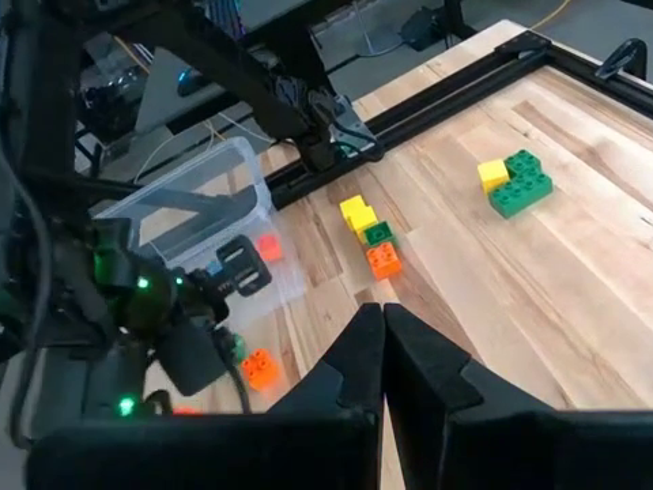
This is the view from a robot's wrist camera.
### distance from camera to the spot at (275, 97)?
22 inches

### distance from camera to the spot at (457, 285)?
18 inches

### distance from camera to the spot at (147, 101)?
43 inches

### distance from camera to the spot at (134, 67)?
126 inches

